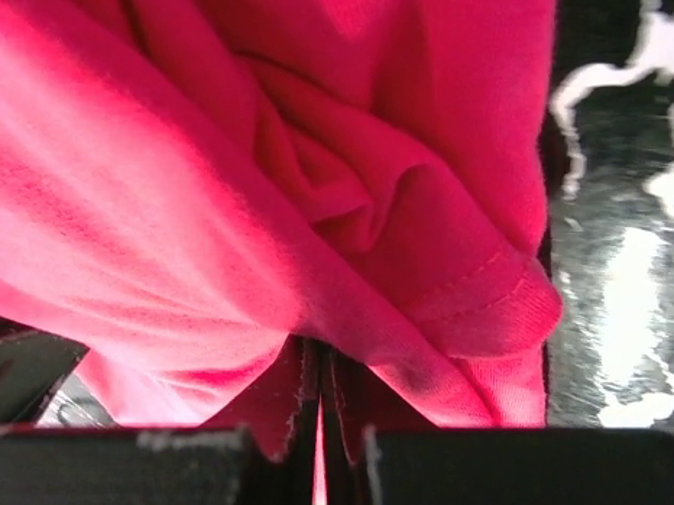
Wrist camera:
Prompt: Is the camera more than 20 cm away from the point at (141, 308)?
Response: no

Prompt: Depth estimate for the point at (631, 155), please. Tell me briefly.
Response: Somewhere near 8.3 cm.

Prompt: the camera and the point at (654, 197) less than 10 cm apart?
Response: yes

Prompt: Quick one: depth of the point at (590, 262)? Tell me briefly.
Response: About 10.2 cm.

